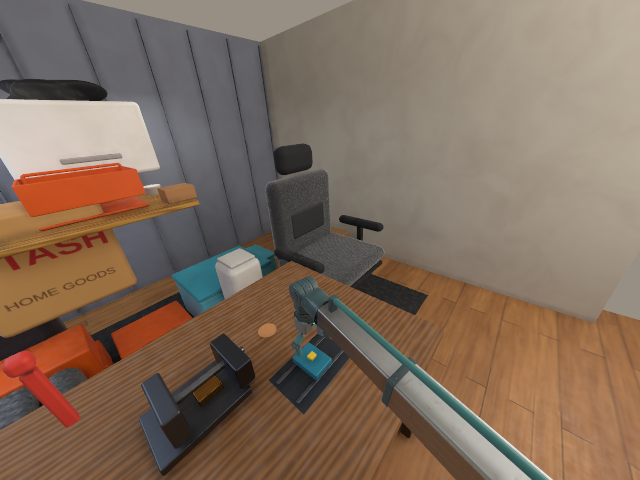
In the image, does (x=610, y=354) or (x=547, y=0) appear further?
(x=610, y=354)

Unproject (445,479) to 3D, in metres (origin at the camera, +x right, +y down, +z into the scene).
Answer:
(0.620, 1.184, 1.157)

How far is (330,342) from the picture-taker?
0.966 m

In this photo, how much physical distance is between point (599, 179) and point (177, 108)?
3812mm

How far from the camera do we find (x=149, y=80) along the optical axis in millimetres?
2369

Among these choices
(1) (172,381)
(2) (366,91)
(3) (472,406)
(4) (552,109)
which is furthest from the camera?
(2) (366,91)

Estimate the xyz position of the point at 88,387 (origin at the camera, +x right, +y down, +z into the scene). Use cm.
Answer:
(-84.5, 53.8, 85.4)

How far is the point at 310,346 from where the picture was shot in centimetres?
89.8

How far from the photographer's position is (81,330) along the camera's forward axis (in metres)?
1.612

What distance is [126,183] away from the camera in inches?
53.06

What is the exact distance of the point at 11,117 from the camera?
1299 mm

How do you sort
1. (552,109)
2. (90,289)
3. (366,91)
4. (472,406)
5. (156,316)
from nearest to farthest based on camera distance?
(90,289)
(472,406)
(552,109)
(156,316)
(366,91)

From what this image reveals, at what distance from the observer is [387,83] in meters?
2.287

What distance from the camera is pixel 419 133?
2266 millimetres

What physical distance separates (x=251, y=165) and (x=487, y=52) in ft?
9.283

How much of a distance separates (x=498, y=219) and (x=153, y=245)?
3635 mm

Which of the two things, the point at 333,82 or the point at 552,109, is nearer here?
the point at 552,109

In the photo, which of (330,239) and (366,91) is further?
(366,91)

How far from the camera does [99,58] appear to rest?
2079mm

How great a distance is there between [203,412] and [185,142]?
9.493 ft

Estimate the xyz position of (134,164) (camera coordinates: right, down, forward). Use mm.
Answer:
(-1388, -565, 1751)

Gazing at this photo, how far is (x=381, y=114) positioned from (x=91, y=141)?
2418mm

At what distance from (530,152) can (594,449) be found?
1876 mm
